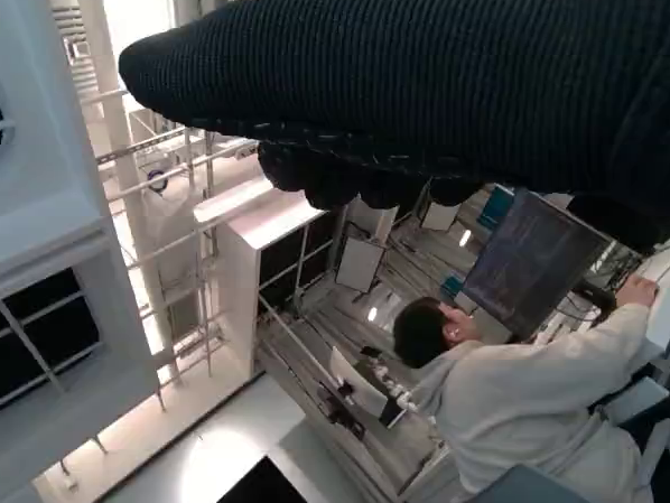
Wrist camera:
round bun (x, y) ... round bun not found
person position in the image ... 512,391
